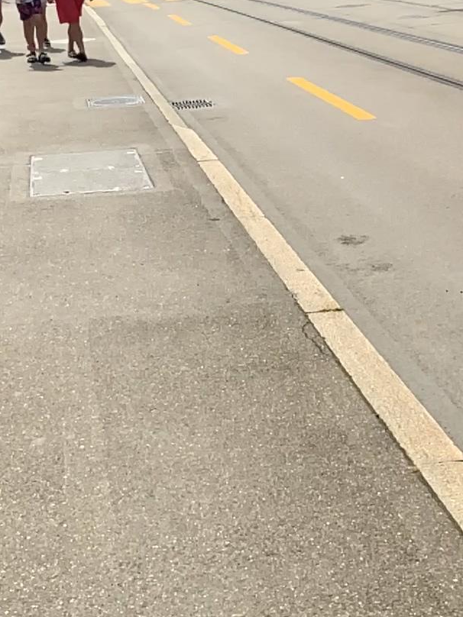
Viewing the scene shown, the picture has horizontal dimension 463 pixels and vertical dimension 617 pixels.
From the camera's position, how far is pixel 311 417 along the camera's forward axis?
12.3ft

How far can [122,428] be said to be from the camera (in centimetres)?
371

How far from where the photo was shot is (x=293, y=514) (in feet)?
10.3

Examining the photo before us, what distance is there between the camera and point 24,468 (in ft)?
11.4

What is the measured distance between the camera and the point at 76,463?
3.49m

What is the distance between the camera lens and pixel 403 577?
2.82 metres
